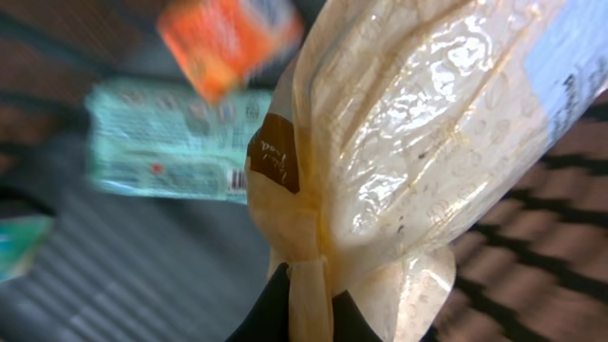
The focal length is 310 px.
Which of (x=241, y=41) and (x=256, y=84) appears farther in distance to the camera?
(x=256, y=84)

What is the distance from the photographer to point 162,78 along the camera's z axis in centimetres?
20.7

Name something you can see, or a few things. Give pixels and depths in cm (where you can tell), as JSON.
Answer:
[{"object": "teal packet", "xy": [171, 142], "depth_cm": 19.4}, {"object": "blurred orange packet", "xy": [228, 38], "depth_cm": 18.7}, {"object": "brown label", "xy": [274, 156]}]

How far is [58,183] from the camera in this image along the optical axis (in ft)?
0.689

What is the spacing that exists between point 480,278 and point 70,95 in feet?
0.852

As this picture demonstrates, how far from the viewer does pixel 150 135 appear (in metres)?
0.190

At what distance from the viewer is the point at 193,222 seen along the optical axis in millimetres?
227

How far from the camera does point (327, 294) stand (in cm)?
7.2

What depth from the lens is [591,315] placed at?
124 millimetres

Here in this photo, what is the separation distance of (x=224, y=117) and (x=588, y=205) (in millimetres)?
202

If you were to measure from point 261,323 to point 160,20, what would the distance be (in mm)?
192

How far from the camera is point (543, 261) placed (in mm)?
148

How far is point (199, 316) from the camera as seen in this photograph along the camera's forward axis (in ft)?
0.782

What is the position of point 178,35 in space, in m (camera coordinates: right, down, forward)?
(-0.076, -0.081, 0.182)

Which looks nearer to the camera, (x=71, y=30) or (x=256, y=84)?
(x=71, y=30)

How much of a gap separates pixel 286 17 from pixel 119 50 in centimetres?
10.3

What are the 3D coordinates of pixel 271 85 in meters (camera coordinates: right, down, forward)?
(-0.023, -0.060, 0.213)

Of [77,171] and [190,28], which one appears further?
[77,171]
